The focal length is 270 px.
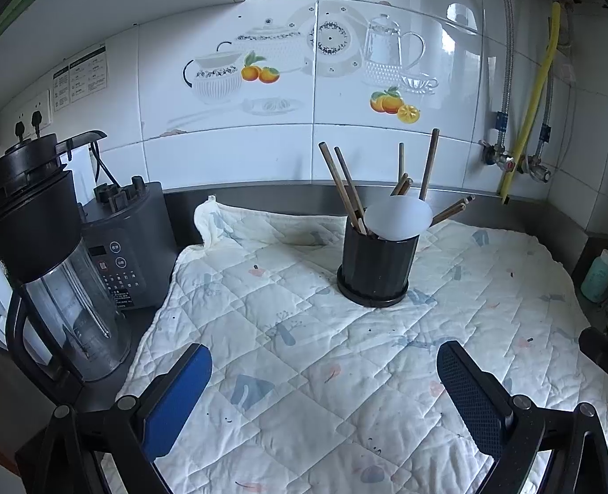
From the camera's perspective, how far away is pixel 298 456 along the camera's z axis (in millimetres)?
205

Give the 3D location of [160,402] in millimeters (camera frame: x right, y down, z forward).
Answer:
(-47, 48, 68)

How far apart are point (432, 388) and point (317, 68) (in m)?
0.513

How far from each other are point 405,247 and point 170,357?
33.6cm

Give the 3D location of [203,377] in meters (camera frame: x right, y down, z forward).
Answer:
(-0.044, 0.054, 0.101)

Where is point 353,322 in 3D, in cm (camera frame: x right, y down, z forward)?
(6.7, 10.3, 35.9)

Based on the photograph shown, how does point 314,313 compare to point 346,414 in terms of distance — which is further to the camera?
point 314,313

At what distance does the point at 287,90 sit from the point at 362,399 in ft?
1.568

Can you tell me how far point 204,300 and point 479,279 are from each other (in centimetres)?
48.1

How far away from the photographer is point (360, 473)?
18.5 centimetres

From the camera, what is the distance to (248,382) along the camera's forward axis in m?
0.277

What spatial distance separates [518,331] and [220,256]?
52.9 cm

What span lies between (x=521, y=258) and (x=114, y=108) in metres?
0.926

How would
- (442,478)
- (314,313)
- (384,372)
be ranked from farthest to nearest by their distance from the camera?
(314,313) → (384,372) → (442,478)

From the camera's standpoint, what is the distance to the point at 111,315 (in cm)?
29.4

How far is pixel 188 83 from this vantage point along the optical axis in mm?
396

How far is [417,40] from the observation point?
36.5cm

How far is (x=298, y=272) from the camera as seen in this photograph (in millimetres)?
452

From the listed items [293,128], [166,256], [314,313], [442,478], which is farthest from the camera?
[293,128]

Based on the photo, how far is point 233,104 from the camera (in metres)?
0.428

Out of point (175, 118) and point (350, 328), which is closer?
point (350, 328)

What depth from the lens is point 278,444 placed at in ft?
0.705

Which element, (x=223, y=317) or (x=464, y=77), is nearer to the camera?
(x=223, y=317)
